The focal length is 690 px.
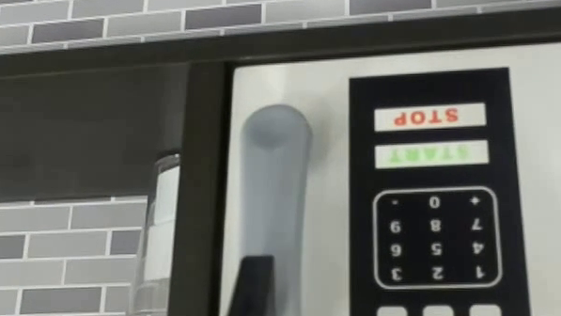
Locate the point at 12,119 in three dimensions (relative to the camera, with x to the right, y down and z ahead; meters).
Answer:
(-0.099, -0.014, 0.266)

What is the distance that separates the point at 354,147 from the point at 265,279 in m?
0.07

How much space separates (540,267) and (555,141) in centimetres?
3.6

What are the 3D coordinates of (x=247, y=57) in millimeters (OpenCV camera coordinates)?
(-10, -31, 217)

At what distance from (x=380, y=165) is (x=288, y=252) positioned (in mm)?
44

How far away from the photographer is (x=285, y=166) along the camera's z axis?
179 millimetres

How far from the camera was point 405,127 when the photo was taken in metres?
0.20

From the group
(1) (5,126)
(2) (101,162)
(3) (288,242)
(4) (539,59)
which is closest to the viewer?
(3) (288,242)

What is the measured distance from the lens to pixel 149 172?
12.41 inches

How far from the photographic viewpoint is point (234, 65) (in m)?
0.22

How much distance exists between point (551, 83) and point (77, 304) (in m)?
0.24

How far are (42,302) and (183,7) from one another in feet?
0.56

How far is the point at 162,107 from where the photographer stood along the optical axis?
25.0cm

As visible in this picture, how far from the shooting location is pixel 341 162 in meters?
0.20

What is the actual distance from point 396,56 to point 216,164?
0.06m

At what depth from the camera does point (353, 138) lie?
203 mm

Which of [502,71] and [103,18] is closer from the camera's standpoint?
[502,71]

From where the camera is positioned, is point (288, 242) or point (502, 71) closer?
point (288, 242)

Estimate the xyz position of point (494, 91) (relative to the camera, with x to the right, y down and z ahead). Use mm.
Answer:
(62, -19, 197)

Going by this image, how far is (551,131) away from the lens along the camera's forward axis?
19.0 centimetres

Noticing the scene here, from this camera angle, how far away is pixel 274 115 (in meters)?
0.19

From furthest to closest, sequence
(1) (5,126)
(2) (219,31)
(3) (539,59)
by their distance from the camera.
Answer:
(2) (219,31) → (1) (5,126) → (3) (539,59)

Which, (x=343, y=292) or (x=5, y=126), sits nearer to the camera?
(x=343, y=292)
